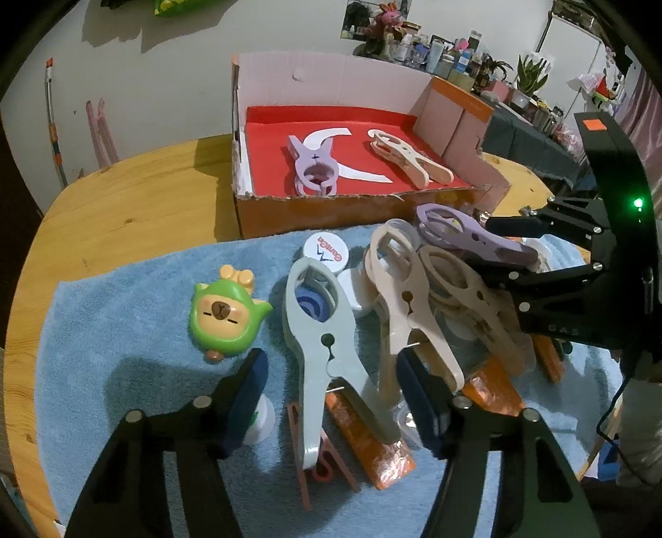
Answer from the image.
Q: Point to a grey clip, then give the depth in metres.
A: <327, 331>, 0.129 m
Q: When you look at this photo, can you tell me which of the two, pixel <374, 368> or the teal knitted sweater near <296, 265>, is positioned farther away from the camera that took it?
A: I can't spot any teal knitted sweater.
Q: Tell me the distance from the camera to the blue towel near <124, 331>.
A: about 0.129 m
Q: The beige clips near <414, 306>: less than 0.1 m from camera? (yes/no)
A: no
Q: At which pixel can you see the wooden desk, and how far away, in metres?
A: <124, 199>, 0.194 m
